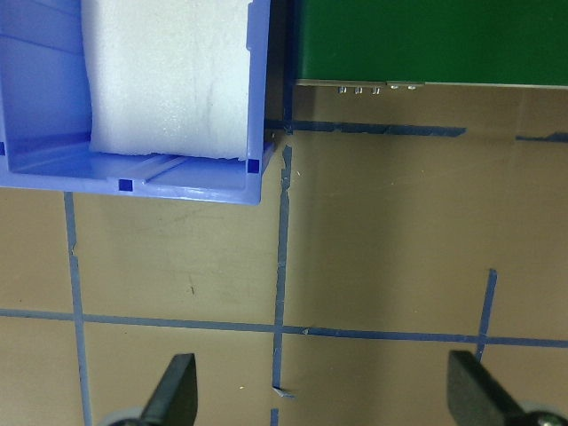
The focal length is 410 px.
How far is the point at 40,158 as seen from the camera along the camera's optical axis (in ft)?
1.110

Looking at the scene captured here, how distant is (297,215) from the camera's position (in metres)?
0.452

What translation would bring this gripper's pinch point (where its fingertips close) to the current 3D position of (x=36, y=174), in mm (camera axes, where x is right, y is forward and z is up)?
(-201, 148, 87)

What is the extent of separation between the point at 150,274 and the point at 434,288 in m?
0.327

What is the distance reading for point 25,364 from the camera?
511 millimetres

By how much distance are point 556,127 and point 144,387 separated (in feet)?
1.832

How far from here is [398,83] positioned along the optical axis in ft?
1.146

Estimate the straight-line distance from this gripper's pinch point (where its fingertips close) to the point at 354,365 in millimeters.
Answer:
367

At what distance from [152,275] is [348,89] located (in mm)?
301

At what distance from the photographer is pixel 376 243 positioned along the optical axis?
45.8cm

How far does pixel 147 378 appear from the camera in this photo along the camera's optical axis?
20.12 inches

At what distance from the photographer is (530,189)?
43.8 cm

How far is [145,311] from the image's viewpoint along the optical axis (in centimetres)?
48.8

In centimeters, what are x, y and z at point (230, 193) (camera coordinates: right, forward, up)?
(-4.3, 30.7, 1.4)

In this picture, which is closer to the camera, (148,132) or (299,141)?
(148,132)

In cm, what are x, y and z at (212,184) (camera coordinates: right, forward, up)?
(-5.9, 32.1, 2.2)

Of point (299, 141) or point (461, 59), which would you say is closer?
point (461, 59)

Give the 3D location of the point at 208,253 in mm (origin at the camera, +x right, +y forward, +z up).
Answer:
(-91, 466, -47)

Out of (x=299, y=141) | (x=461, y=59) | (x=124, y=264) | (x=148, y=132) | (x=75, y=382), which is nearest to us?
(x=461, y=59)

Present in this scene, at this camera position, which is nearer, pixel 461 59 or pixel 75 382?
pixel 461 59

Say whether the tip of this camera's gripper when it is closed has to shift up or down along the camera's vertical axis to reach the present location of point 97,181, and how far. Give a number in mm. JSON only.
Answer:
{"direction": "up", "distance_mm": 82}

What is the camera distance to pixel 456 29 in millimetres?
335

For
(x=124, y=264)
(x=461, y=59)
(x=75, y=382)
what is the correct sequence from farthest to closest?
(x=75, y=382), (x=124, y=264), (x=461, y=59)

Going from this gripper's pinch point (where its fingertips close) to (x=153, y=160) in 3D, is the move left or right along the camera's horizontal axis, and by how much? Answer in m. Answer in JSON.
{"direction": "left", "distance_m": 0.140}

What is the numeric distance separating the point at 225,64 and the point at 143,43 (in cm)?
7.8

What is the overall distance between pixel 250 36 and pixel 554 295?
0.437 metres

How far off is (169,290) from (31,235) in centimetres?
16.7
